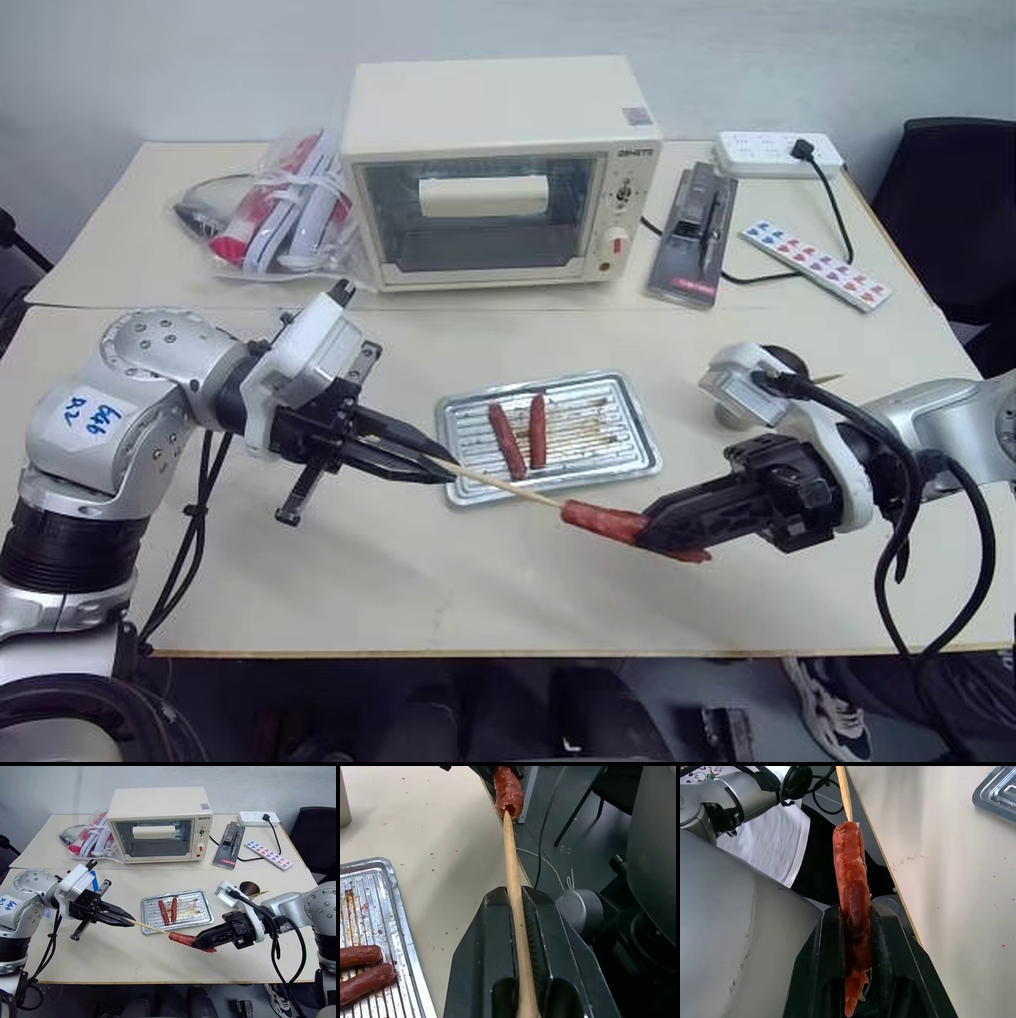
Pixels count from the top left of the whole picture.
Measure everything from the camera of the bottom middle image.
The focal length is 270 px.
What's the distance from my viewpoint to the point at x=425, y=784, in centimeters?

Around 48.2 cm.

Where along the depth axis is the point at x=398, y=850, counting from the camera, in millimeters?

Around 367 mm.

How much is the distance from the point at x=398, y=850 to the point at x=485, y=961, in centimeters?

Around 34.8 cm.

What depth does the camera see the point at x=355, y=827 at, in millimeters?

Around 387 mm.

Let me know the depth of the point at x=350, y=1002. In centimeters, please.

Around 23.1 cm.

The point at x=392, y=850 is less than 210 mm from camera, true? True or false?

False.

